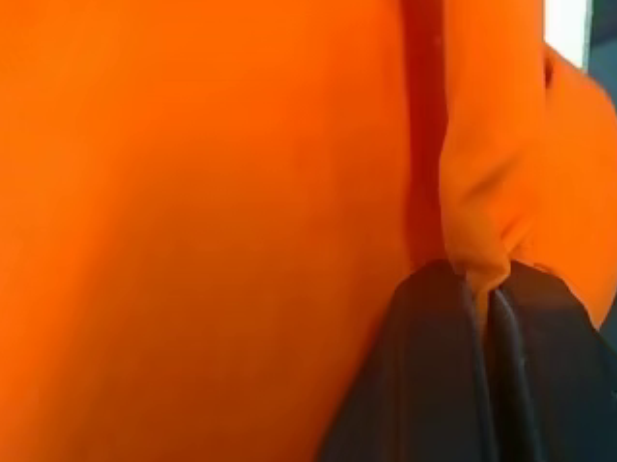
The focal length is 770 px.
<question>Give the depth of point (447, 277) relative to the camera. Measure in centimetres. Just the number.</question>
<answer>8.0</answer>
<question>Is point (64, 55) in front of point (561, 308), as seen from the camera?</question>
<answer>No.</answer>
<question>Distance from point (238, 345) to point (64, 20) in centimetres? Just the number.</question>
<answer>4.6</answer>
<question>I want to know how far point (561, 308) is from point (447, 277). Measure in centimetres. Just the number.</question>
<answer>1.2</answer>
<question>Point (211, 254) is how far from the camera in centimetres? Just the number.</question>
<answer>9.4</answer>
<question>quick q: point (227, 370) under 7 cm from the cam?</question>
<answer>No.</answer>
<question>Depth estimate for point (238, 345), please. Measure in centimetres. Just the number.</question>
<answer>9.2</answer>
<question>Along the viewing direction, how far away is point (64, 20) in centimetres? Just the number.</question>
<answer>9.9</answer>
